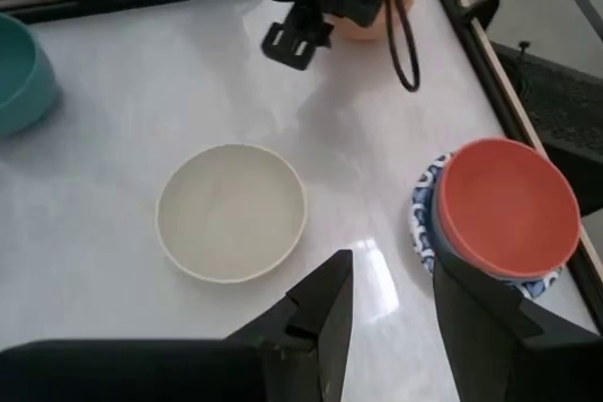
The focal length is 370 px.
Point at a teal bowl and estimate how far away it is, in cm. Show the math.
Position in the image: (26, 90)
Endpoints: (25, 26), (25, 127)
Span in the image = 127 - 26 = 101 px
Actual span ~ 11.7 cm
Distance from the camera = focal length * actual span / span in the image = 370 * 11.7 / 101 = 42.9 cm
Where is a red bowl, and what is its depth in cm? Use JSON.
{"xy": [508, 204], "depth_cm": 42.2}
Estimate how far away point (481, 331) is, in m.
0.073
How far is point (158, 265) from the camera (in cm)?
41.3
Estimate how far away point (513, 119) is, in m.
0.513
